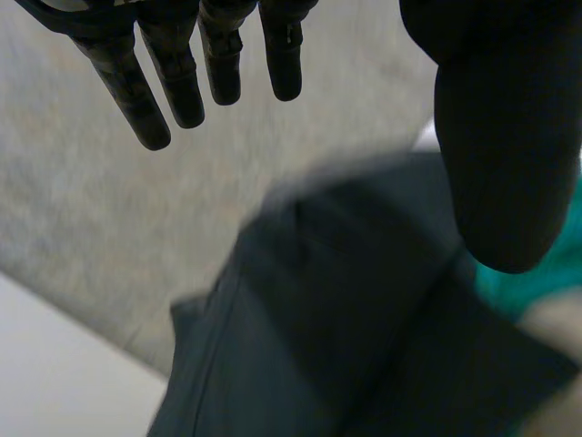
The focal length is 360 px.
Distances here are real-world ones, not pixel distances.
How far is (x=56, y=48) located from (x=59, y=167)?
150mm

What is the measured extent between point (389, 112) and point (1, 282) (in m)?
0.603

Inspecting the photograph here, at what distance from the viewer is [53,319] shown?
0.469 m

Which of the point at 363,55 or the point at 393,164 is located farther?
the point at 363,55

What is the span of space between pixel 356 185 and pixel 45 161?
1.515 ft

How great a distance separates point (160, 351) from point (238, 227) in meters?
0.223

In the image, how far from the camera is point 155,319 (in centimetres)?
53.0

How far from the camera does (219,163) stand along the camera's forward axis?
1.711ft

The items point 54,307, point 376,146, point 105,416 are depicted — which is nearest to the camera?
point 105,416

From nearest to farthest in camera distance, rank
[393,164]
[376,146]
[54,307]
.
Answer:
[393,164], [54,307], [376,146]

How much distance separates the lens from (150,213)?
0.507 metres

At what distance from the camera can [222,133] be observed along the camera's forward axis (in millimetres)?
516

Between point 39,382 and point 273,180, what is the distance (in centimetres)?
37.9

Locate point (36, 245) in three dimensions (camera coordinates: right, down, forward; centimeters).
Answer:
(-34.3, 3.2, 47.6)

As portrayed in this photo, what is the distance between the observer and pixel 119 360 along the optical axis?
1.625ft

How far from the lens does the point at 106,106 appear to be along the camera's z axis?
0.473 meters

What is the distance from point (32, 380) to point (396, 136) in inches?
23.13

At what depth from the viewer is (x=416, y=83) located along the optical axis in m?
0.583

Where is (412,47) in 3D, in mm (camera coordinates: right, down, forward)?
(194, -280, 571)

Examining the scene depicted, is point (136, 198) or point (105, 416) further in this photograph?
point (136, 198)

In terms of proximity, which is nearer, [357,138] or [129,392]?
[129,392]

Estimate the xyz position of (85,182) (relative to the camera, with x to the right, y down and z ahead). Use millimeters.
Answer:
(-279, -53, 480)

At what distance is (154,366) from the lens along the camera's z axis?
0.539 metres
